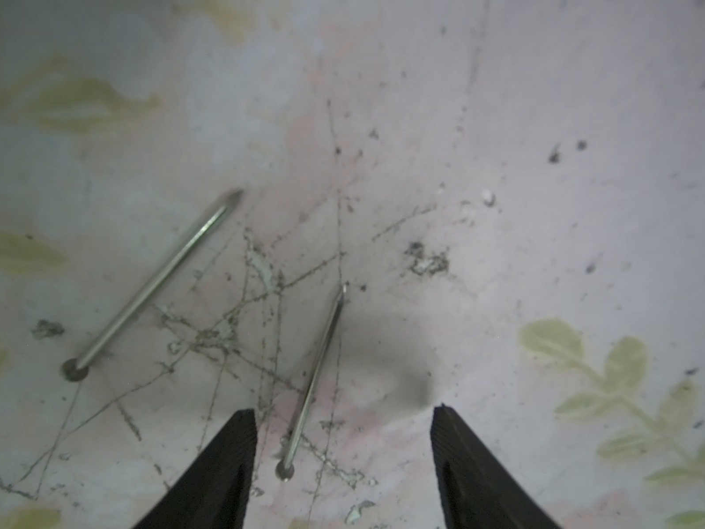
distance the surface at (610, 442) and the scuffed desktop @ (568, 229)
A) 6.1cm
B) 9.2cm
Answer: B
What distance is the surface at (321, 324) from the camera at?
A) 2.3cm
B) 8.9cm
C) 4.5cm
D) 17.8cm
Answer: B
Please compare the surface at (610, 442) and the surface at (585, 57) and say which is nearer to the camera.
A) the surface at (610, 442)
B) the surface at (585, 57)
Answer: B
